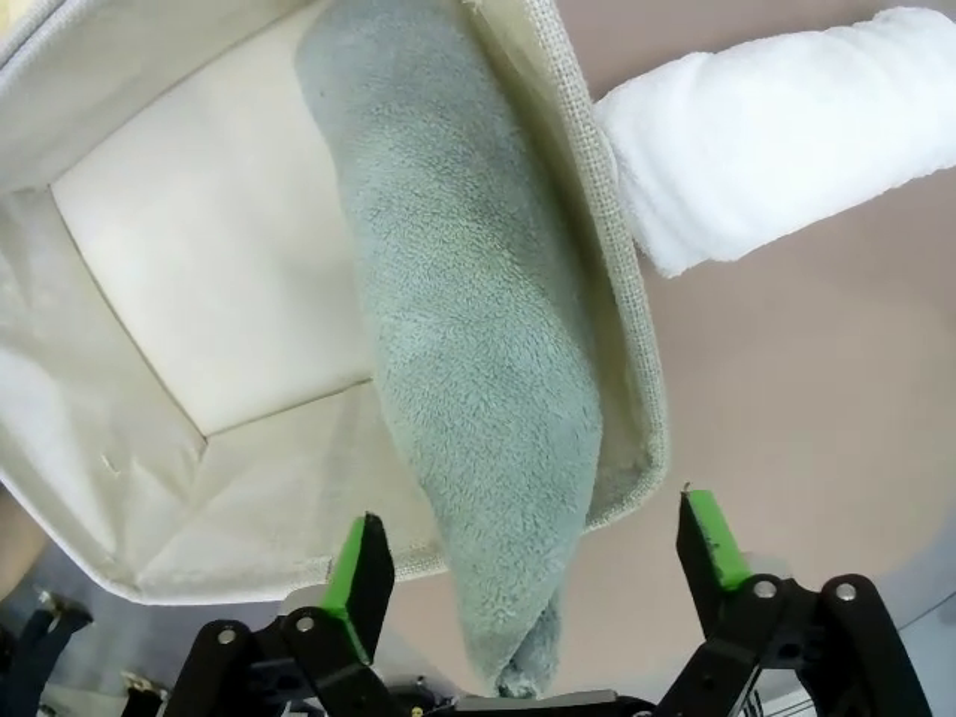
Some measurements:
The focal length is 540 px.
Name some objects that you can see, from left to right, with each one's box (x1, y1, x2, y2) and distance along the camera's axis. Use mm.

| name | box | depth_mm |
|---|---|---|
| beige fabric basket | [0, 0, 668, 603] | 319 |
| green rolled towel | [297, 0, 602, 696] | 149 |
| white rolled towel | [596, 9, 956, 276] | 179 |

